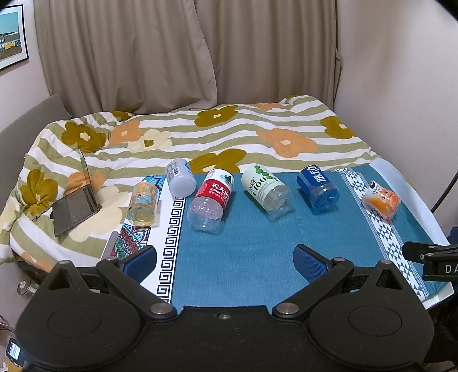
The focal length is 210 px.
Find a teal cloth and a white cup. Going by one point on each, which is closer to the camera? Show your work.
Teal cloth: pixel (246, 257), depth ≈ 31.9 cm
White cup: pixel (180, 176), depth ≈ 41.3 cm
Comparison: 31.9 < 41.3
Closer to the camera: teal cloth
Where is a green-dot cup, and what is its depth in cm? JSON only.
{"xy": [266, 190], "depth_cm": 36.6}
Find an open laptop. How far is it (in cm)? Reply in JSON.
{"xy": [76, 197], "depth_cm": 75.5}
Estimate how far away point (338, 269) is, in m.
0.083
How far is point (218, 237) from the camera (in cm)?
35.2
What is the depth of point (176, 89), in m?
1.190
